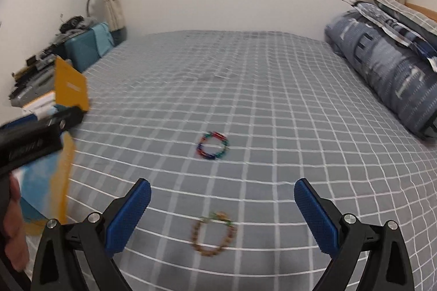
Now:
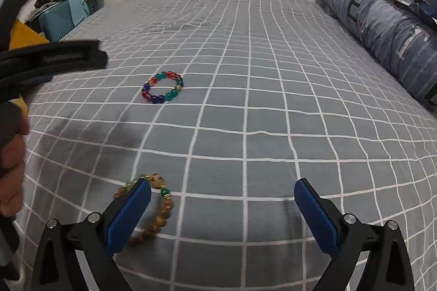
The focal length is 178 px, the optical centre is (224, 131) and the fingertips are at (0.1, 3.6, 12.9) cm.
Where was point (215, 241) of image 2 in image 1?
[261, 249]
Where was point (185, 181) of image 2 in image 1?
[240, 215]
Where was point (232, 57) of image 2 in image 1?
[260, 117]
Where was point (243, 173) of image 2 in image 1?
[276, 210]
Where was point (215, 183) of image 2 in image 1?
[259, 216]
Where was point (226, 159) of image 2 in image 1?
[265, 201]
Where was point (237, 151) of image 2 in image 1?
[271, 196]
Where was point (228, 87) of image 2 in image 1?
[261, 148]
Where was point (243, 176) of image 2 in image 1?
[276, 211]
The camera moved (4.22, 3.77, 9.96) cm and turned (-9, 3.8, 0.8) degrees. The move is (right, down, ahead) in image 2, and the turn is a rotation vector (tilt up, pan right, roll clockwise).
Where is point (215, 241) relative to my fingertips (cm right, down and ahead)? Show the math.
In image 1: (261, 249)
Lens distortion: too large to triangulate
Estimated depth: about 11.3 cm
Right of the camera: about -0.7 cm
Down from the camera: about 8.1 cm
From the fingertips = (right, down, depth) - fingertips = (-0.7, 8.1, 11.3) - (0.1, 3.6, 12.9) = (-0.8, 4.5, -1.6) cm
Between the fingers? no
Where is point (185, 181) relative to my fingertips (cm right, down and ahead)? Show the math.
In image 1: (240, 215)
Lens distortion: too large to triangulate
Estimated depth: about 14.4 cm
Right of the camera: about -3.3 cm
Down from the camera: about 4.2 cm
From the fingertips = (right, down, depth) - fingertips = (-3.3, 4.2, 14.4) - (0.1, 3.6, 12.9) = (-3.4, 0.6, 1.5) cm
Between the fingers? maybe
